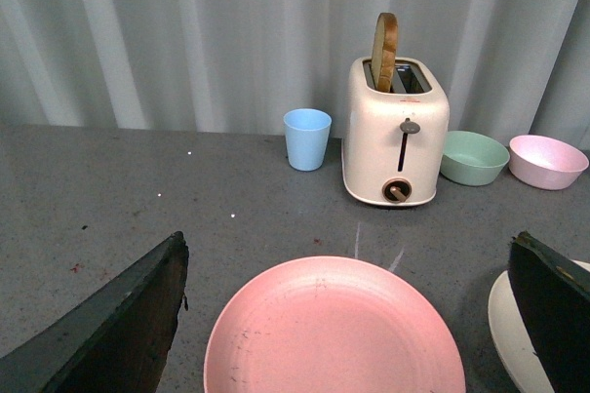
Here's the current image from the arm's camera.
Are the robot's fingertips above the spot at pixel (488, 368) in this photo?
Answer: yes
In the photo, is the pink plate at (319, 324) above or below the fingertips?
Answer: below
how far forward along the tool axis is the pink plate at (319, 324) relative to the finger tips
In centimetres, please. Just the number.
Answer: 18.9
